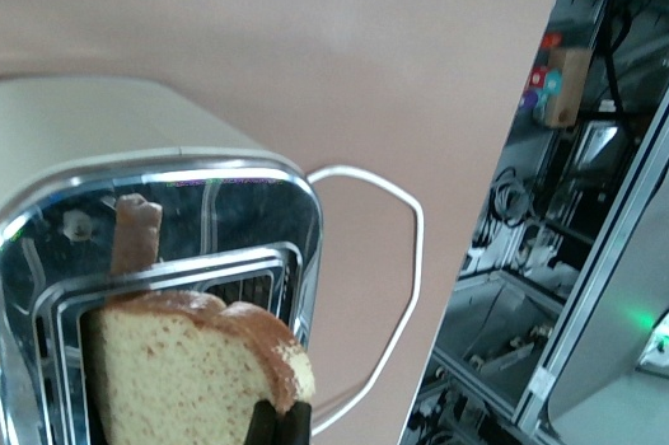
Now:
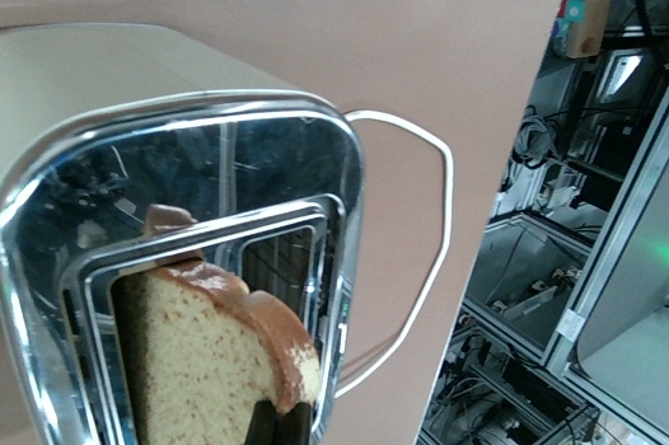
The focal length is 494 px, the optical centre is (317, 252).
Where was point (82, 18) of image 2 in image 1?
[81, 70]
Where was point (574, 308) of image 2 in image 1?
[545, 366]
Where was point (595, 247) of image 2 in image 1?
[567, 306]
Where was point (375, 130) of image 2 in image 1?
[348, 185]
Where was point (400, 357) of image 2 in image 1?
[367, 405]
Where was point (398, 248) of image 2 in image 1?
[369, 297]
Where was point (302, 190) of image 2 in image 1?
[262, 238]
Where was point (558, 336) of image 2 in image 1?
[530, 393]
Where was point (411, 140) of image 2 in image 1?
[384, 196]
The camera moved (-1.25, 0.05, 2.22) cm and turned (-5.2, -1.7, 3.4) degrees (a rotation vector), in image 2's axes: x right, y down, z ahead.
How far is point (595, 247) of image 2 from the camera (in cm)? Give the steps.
In image 1: (567, 306)
Lens distortion: small
With the camera's turn undone = (567, 306) rotated by (5.2, 1.7, -3.4) degrees = (586, 246)
Shift in x = 586 − 595 = -9 px, too small to triangulate
Depth ≈ 117.3 cm
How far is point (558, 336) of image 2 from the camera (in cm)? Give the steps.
In image 1: (530, 393)
Lens distortion: small
With the camera's turn undone = (530, 393) rotated by (5.2, 1.7, -3.4) degrees = (550, 334)
Shift in x = 550 − 558 = -8 px, too small to triangulate
Depth ≈ 130.6 cm
